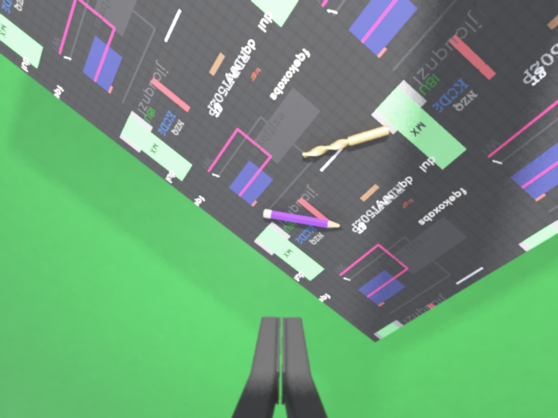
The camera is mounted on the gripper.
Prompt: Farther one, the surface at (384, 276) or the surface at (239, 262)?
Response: The surface at (239, 262) is further away.

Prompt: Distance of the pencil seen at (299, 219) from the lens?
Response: 365 mm.

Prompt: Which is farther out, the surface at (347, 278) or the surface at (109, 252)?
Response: The surface at (109, 252), it's more distant.

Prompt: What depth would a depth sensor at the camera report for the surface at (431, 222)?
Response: About 340 mm from the camera.

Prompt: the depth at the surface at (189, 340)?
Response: Close to 1857 mm.

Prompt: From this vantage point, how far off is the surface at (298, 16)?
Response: About 283 mm.

